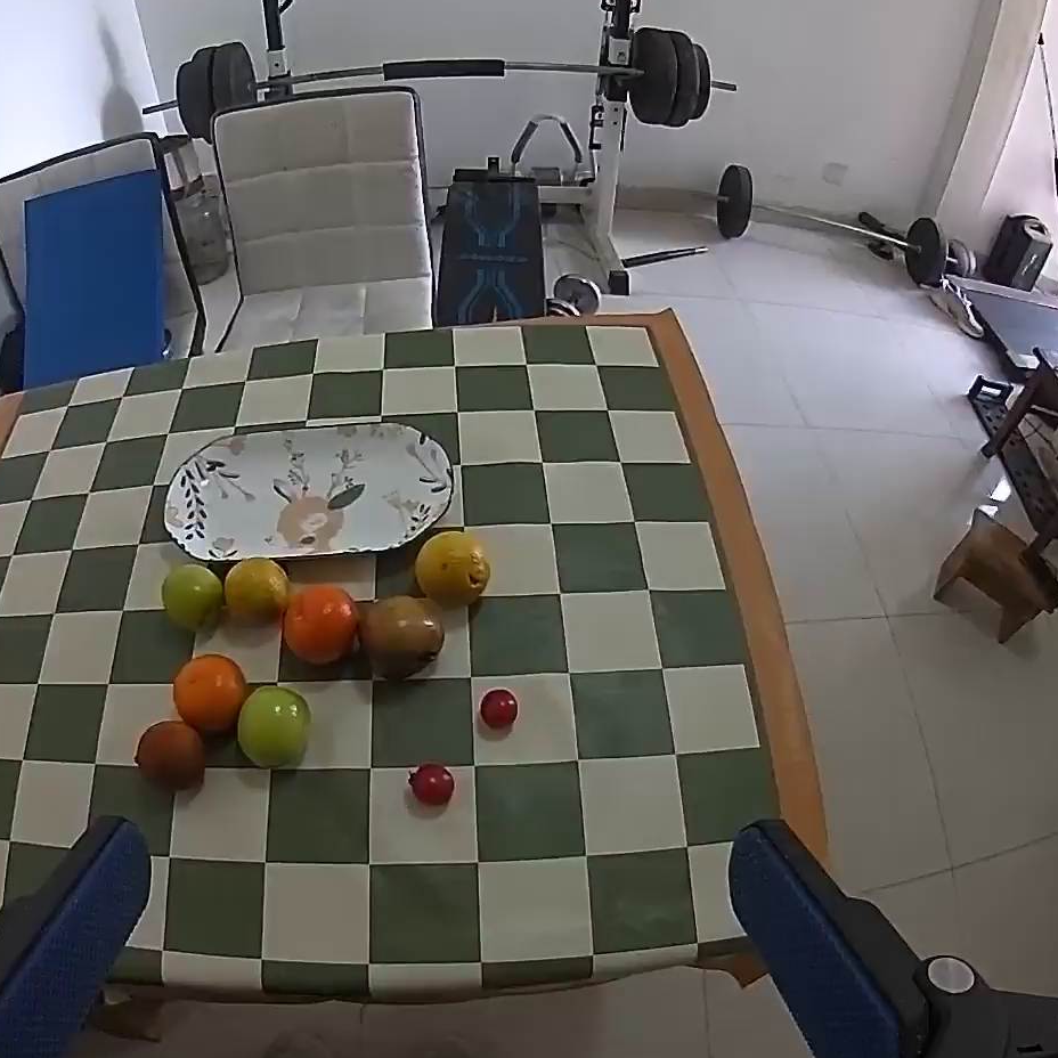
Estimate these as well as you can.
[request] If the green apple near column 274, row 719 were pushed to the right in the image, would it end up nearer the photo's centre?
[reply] yes
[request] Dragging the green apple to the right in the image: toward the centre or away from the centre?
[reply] toward the centre
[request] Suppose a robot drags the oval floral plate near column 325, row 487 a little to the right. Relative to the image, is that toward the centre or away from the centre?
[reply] toward the centre
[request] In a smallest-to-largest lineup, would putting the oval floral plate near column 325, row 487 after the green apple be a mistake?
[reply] no
